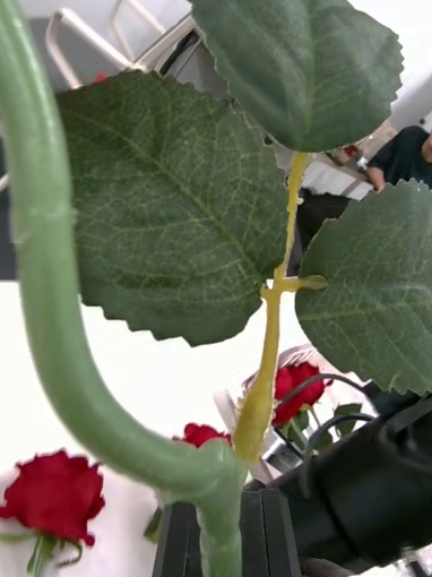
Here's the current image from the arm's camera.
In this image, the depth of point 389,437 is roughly 29.4cm.
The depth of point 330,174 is 395.1cm.
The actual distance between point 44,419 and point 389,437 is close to 33.3cm.
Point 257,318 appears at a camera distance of 82.3cm.
